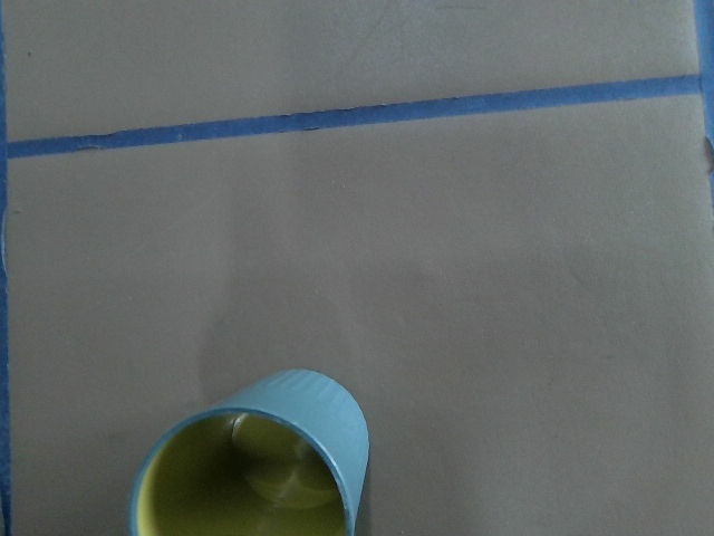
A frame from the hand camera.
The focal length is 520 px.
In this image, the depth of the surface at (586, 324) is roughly 27.0cm.
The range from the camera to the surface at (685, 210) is 26.6cm.
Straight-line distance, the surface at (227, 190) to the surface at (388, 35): 12.5cm.
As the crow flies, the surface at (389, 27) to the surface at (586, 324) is 19.3cm.
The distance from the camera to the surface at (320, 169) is 28.7cm.
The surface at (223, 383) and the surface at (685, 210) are 26.3cm apart.
